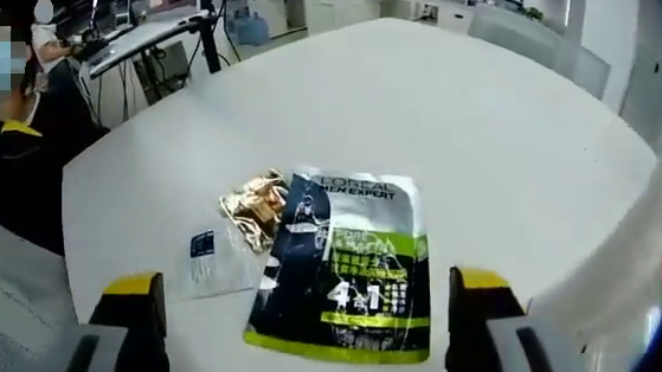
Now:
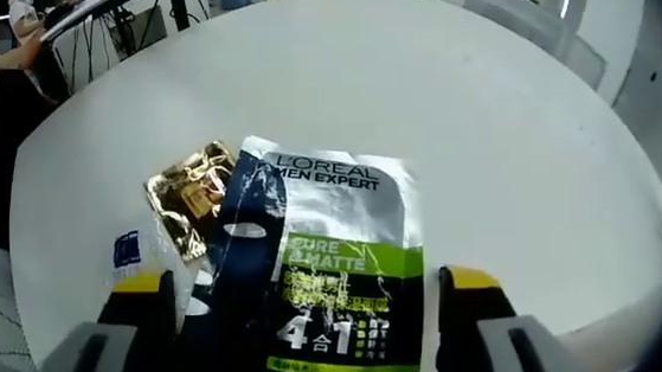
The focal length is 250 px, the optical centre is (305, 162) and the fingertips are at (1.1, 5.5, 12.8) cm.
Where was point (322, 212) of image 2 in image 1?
[356, 214]
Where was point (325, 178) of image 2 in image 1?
[356, 191]
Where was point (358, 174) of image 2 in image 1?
[379, 188]
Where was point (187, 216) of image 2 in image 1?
[255, 220]
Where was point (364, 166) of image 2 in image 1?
[383, 183]
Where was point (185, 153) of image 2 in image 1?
[248, 177]
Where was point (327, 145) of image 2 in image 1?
[355, 168]
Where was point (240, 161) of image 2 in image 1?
[294, 182]
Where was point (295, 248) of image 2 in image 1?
[338, 237]
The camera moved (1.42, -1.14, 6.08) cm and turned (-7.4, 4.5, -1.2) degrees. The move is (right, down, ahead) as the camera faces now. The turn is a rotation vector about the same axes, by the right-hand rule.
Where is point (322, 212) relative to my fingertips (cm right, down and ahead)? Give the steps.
Match in image 1: (356, 214)
Lens distortion: small
With the camera's turn undone = (356, 214) rotated by (7.4, -4.5, 1.2) degrees = (334, 181)
Parallax in y = 181 - 212 = -31 px
Pixels from centre = 181 - 162 = 19 px
Depth = (focal length × move down - pixels from centre × move ahead) / parallax = (250 × (-1.14) - 19 × 6.08) / (-31) = (-285 - 115.52) / (-31) = -400.52 / (-31) = 12.9 cm
Right of the camera = (x - centre x) × depth / focal length = (322 - 305) × 12.9 / 250 = 0.9 cm
Down from the camera = (y - centre y) × depth / focal length = (212 - 162) × 12.9 / 250 = 2.6 cm
From the fingertips = (right, down, depth) - fingertips = (0.9, 2.6, 12.9) - (1.1, 5.5, 12.8) = (-0.2, -2.9, 0.1) cm
Is that point where the fingertips would close? no
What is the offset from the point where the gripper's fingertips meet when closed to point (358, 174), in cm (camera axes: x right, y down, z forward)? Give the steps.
Match in image 1: (379, 188)
Lens distortion: small
With the camera's turn undone = (379, 188) rotated by (7.4, -4.5, 1.2) degrees = (358, 157)
Parallax in y = 157 - 174 = -17 px
Pixels from centre = 157 - 162 = -5 px
Depth = (focal length × move down - pixels from centre × move ahead) / parallax = (250 × (-1.14) - (-5) × 6.08) / (-17) = (-285 - (-30.4)) / (-17) = -254.6 / (-17) = 15.0 cm
Right of the camera = (x - centre x) × depth / focal length = (358 - 305) × 15.0 / 250 = 3.2 cm
Down from the camera = (y - centre y) × depth / focal length = (174 - 162) × 15.0 / 250 = 0.7 cm
From the fingertips = (right, down, depth) - fingertips = (3.2, 0.7, 15.0) - (1.1, 5.5, 12.8) = (2.1, -4.8, 2.2) cm
Is that point where the fingertips would close? no
